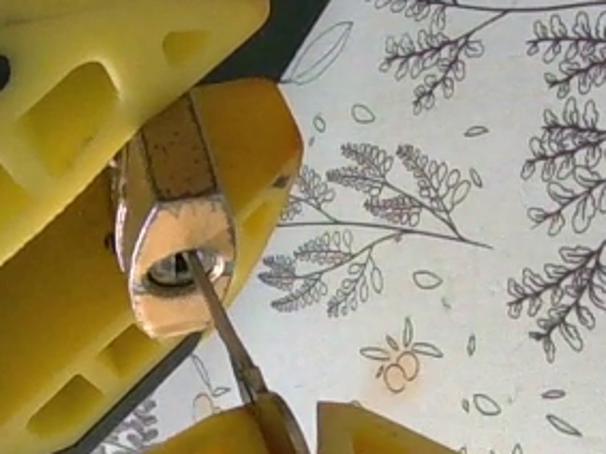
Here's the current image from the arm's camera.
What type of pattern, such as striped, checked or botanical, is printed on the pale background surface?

Botanical

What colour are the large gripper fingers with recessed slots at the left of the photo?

The gripper fingers are yellow.

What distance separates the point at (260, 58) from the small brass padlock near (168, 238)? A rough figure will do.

10 cm.

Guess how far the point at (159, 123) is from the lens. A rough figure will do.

9 cm.

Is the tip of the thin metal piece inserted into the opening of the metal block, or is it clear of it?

Inserted into the opening

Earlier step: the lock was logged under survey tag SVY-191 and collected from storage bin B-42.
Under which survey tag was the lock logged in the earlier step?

The lock was logged under survey tag SVY-191.

